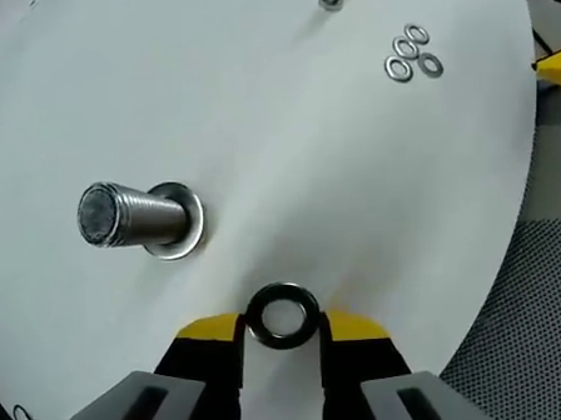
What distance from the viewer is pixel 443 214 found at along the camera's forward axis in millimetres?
131

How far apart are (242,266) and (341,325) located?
0.058m

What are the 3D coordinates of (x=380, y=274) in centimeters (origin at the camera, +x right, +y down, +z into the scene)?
(5.2, 3.4, 12.8)

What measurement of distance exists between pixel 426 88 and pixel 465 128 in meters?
0.036

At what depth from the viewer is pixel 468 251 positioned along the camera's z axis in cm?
12.9

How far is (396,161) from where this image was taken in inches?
5.20

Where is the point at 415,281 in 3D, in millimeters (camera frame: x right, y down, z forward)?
(74, 40, 128)

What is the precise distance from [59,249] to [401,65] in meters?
0.251

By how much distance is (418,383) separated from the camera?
2.13 inches

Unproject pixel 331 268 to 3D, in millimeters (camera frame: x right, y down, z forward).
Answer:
(25, 29, 128)

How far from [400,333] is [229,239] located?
0.351ft

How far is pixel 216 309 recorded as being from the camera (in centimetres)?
12.7

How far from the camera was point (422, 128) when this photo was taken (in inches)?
5.27

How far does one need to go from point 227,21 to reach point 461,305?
23.3cm

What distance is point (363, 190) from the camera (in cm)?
13.1

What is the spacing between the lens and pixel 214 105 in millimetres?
133

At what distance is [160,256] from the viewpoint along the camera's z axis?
11.3 cm

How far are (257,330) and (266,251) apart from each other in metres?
0.041
